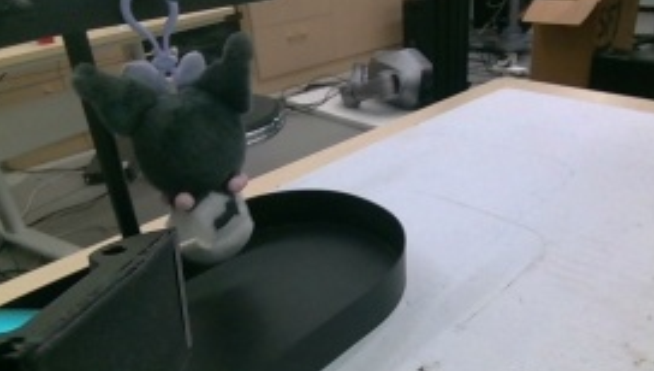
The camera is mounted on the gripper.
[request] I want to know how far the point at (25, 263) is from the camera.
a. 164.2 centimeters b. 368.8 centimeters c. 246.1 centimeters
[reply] a
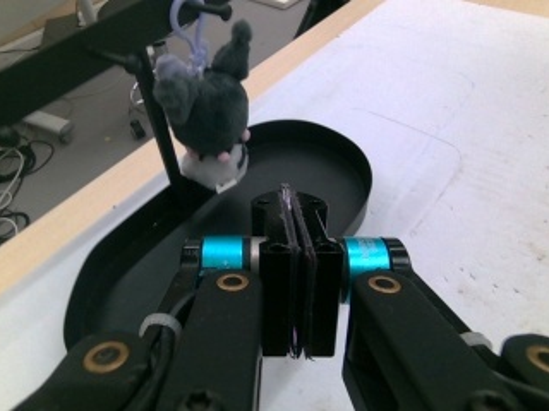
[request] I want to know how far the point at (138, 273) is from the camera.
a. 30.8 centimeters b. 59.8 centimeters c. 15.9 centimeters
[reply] a
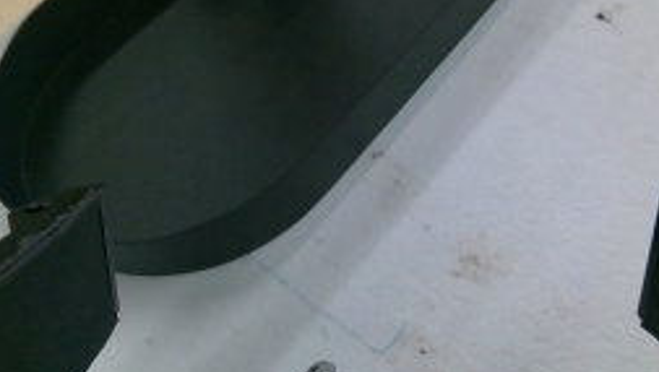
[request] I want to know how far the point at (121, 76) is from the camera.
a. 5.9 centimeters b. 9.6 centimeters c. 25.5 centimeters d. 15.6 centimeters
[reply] c
